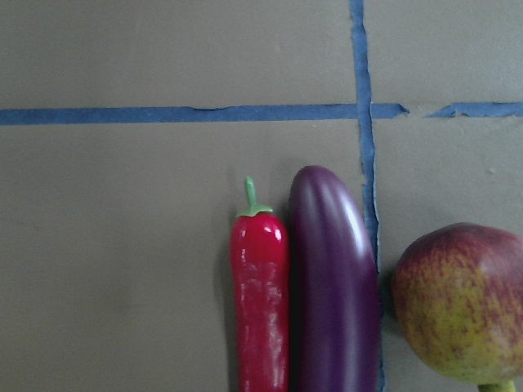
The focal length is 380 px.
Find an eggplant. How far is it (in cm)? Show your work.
Position in the image: (337, 301)
Edges: (299, 279), (376, 278)
Apparent size = sqrt((376 - 299)^2 + (279 - 278)^2) = 77 px
Real size: about 4.0 cm
Distance from the camera = focal length * real size / apparent size = 380 * 4.0 / 77 = 19.7 cm
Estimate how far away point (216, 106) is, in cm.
23.6
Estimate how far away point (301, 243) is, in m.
0.200
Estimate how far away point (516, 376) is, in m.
0.166
